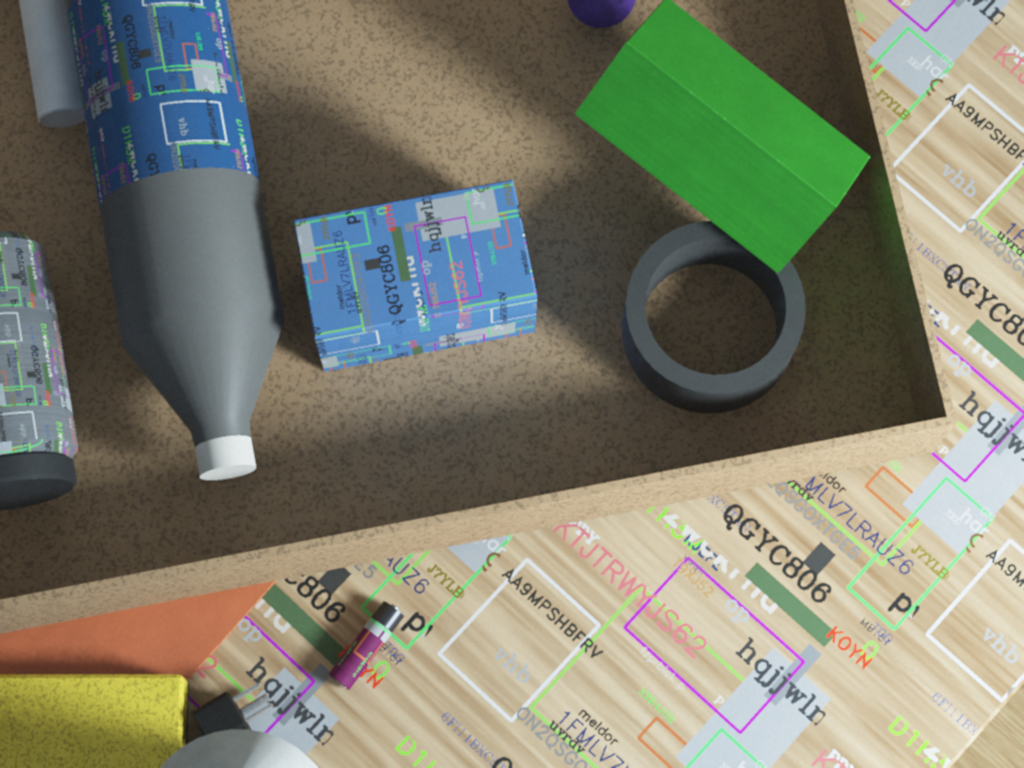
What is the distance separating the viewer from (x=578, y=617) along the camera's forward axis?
129.9cm

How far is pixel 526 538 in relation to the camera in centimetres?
130.9

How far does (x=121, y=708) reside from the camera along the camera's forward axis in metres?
1.259

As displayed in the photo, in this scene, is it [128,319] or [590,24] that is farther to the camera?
[590,24]

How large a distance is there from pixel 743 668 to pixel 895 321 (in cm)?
21.1

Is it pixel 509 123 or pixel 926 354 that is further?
pixel 509 123

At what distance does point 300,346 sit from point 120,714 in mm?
226

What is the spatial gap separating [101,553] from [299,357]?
0.153 m

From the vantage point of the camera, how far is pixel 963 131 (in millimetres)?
1366

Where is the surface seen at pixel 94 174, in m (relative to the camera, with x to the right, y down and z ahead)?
(-0.227, -0.114, 1.295)

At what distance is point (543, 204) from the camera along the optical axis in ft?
4.423

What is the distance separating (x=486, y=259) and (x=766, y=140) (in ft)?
0.524

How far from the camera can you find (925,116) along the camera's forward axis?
136.8 cm

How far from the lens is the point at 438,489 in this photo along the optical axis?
1309 mm

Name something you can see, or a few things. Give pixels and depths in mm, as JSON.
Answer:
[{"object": "charger", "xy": [228, 712], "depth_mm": 1254}]

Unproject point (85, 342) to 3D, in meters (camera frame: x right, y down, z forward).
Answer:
(-0.238, -0.023, 1.328)

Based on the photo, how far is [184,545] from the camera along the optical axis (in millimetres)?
1301
